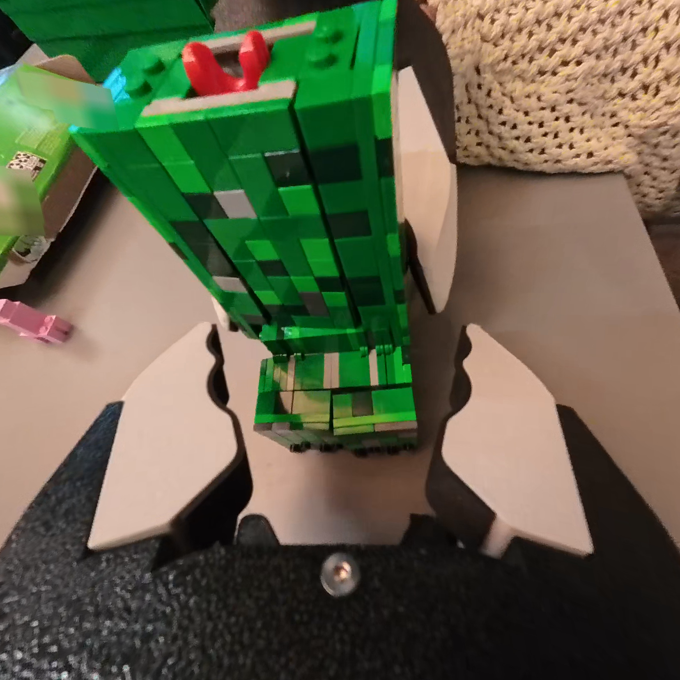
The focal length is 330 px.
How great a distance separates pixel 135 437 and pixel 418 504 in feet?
0.42

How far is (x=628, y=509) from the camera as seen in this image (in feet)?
0.20

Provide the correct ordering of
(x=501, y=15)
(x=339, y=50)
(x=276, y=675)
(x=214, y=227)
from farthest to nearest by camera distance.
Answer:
(x=501, y=15) → (x=214, y=227) → (x=339, y=50) → (x=276, y=675)

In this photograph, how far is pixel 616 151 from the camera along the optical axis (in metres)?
0.21

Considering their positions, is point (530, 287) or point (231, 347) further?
point (231, 347)

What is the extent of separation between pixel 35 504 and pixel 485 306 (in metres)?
0.20

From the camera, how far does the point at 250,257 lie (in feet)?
0.31

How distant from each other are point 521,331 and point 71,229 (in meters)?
0.38

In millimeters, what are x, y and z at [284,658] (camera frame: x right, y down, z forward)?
(-7, 40, 41)

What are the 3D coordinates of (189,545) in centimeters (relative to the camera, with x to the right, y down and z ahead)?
(-2.9, 4.0, 6.3)

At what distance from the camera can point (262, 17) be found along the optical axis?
0.13m

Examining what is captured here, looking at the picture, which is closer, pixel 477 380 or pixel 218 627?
pixel 218 627

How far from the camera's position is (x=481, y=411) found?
8.4 cm

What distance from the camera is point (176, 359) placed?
10.1 cm

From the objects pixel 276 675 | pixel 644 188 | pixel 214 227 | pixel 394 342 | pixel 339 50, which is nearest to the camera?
pixel 276 675

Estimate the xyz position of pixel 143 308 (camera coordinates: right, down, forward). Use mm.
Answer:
(-145, -23, 244)

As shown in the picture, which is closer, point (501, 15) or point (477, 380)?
point (477, 380)

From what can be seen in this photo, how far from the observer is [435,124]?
12.5 centimetres

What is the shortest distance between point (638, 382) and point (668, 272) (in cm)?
106.3

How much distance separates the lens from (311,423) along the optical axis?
0.13 metres

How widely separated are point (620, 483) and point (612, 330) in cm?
13.8

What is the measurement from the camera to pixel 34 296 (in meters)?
0.27

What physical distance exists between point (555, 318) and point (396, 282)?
0.428ft
